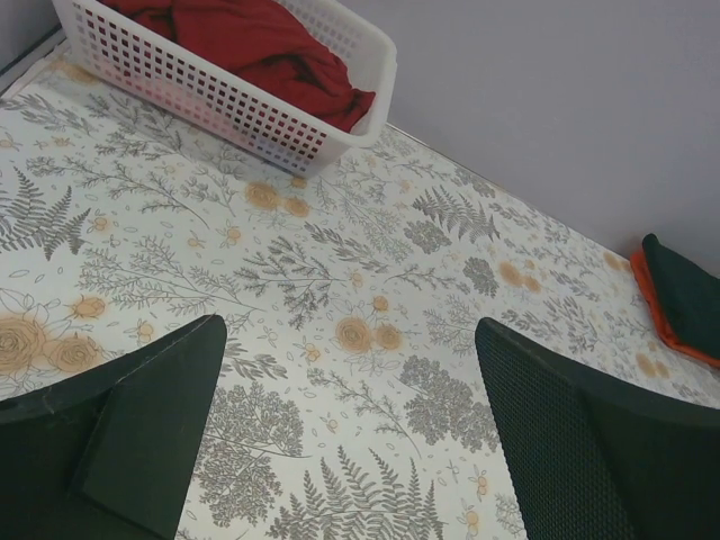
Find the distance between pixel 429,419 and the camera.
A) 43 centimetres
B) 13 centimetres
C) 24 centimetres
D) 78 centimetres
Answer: A
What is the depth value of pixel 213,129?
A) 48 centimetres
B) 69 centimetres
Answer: A
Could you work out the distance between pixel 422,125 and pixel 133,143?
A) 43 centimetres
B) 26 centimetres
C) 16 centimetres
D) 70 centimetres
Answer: A
